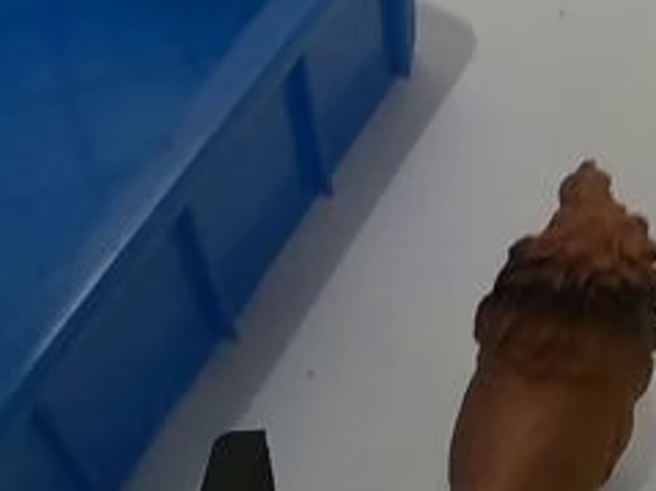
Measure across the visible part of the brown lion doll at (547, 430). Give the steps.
Actual size: about 3.0 cm
Edge pixels: (463, 405), (621, 452)
Size in the image = sqrt((621 - 463)^2 + (452 - 405)^2) = 165 px
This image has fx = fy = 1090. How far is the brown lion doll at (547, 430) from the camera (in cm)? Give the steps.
Depth = focal length * actual size / size in the image = 1090 * 3.0 / 165 = 19.8 cm
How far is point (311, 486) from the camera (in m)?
0.230
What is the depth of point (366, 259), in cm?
26.8
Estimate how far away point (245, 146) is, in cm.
22.8
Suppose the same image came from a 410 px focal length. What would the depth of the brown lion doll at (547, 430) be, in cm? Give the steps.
Depth = focal length * actual size / size in the image = 410 * 3.0 / 165 = 7.5 cm
